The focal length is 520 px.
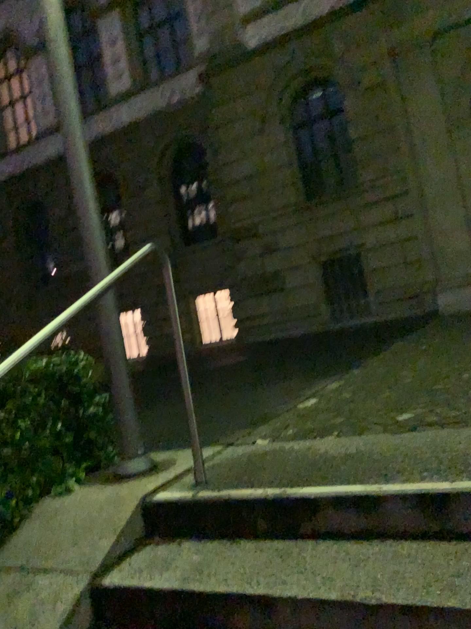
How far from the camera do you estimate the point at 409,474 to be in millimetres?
1699

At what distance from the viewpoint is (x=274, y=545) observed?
169 centimetres

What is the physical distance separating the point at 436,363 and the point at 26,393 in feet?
8.60

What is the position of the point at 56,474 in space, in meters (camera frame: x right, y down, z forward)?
(-0.83, 0.77, 2.43)

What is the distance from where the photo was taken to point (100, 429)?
2.75m

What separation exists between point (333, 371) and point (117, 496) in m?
2.76

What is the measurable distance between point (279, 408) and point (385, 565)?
1860mm

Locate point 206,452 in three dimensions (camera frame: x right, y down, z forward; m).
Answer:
(-0.13, 0.66, 2.38)

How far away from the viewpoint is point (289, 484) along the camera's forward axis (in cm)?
184

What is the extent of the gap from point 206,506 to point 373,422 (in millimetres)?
944

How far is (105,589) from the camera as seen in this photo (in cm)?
173

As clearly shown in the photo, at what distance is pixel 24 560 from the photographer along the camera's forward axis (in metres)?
1.94

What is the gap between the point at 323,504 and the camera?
5.71 feet

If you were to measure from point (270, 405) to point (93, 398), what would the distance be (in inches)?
47.6

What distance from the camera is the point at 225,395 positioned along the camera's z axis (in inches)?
165

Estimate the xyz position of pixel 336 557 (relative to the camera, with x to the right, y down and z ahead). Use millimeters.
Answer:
(300, 736, 1541)

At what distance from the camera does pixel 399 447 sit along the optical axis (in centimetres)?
199

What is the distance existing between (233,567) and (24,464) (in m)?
1.18
